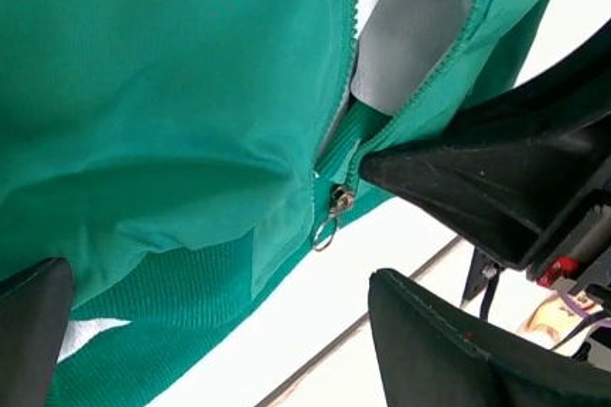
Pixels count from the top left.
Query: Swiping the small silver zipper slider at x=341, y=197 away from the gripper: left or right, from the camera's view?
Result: right
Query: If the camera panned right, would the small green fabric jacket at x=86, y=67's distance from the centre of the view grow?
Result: yes
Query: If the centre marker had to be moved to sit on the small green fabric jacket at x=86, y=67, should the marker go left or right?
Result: left
